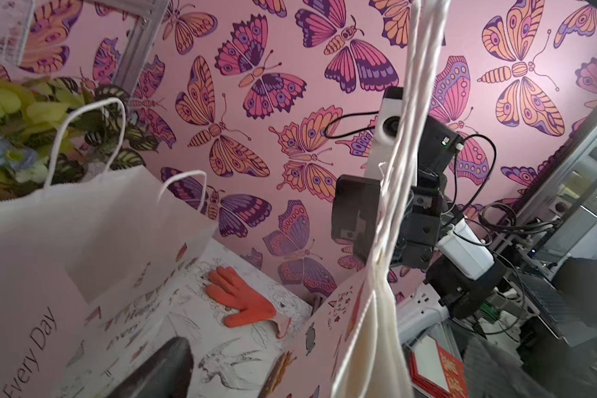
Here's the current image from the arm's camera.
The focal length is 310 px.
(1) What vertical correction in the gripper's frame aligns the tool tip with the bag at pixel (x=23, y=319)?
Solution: The gripper should go 0.145 meters down.
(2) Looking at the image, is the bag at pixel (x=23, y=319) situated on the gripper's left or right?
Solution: Left, judging by the image.
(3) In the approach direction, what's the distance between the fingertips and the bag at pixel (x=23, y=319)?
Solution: Looks like 0.136 meters.
